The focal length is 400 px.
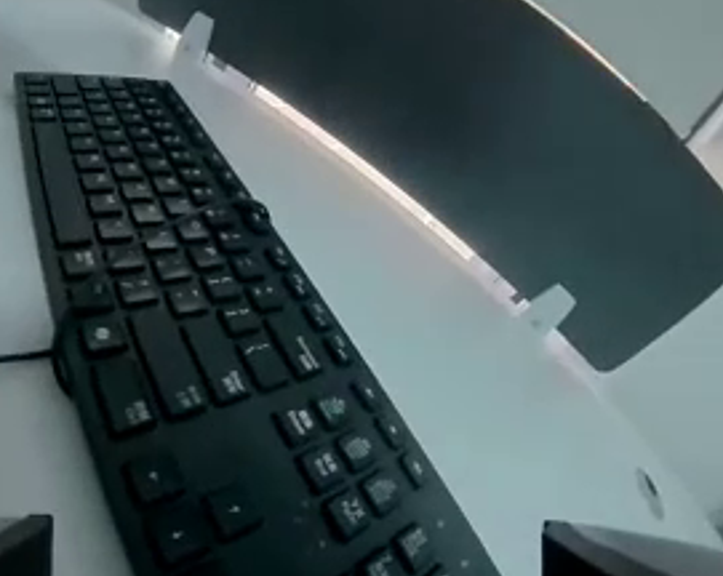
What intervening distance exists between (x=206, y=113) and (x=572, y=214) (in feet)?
1.247

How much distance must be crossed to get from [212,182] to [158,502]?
0.186 m

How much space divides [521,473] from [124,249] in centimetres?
27.2

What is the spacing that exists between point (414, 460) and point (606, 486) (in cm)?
27.5

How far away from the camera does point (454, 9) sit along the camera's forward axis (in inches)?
14.70

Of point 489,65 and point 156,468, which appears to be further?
point 489,65

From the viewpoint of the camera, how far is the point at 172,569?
0.089m

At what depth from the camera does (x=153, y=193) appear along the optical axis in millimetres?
194

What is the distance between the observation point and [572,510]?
0.845ft

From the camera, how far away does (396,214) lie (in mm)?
444

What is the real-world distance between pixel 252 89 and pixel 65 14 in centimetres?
26.2

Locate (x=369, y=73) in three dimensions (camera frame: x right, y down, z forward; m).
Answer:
(0.014, -0.235, 0.422)

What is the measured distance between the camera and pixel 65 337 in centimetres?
12.1

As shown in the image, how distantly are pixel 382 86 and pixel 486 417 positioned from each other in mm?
349

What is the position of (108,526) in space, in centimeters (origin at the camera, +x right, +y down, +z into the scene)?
(-7.7, 7.4, 9.5)

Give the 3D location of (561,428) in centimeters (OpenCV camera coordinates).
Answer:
(18.1, 12.0, 33.6)

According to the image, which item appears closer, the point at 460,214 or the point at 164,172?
the point at 164,172

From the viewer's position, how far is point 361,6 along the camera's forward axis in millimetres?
396

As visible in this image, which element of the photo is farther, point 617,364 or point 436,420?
point 617,364

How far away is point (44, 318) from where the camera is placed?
0.422ft

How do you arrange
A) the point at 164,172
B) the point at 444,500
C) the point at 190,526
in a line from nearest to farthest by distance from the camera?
the point at 190,526, the point at 444,500, the point at 164,172

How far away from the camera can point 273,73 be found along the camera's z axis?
452 millimetres

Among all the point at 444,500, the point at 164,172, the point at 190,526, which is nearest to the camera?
the point at 190,526
